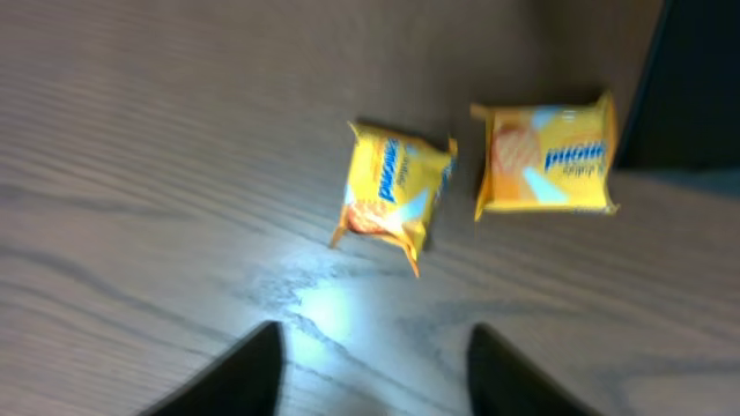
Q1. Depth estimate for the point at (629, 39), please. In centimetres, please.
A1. 19.9 cm

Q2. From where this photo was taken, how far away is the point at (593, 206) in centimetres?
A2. 18.5 cm

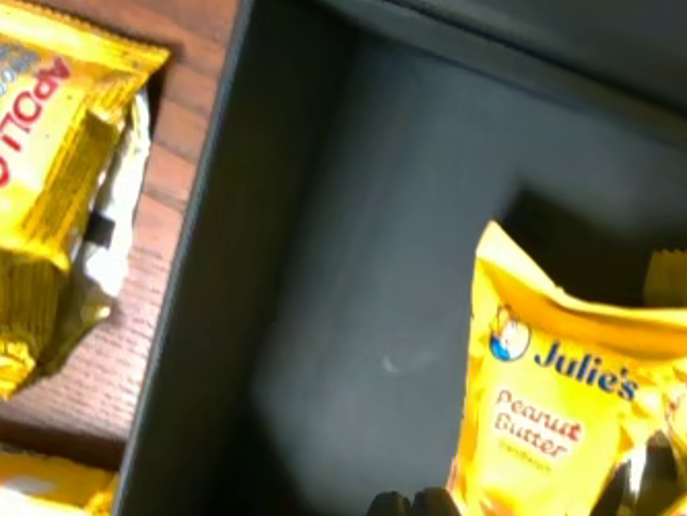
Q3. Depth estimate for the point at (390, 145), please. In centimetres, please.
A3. 18.3 cm

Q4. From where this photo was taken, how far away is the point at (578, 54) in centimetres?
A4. 9.9 cm

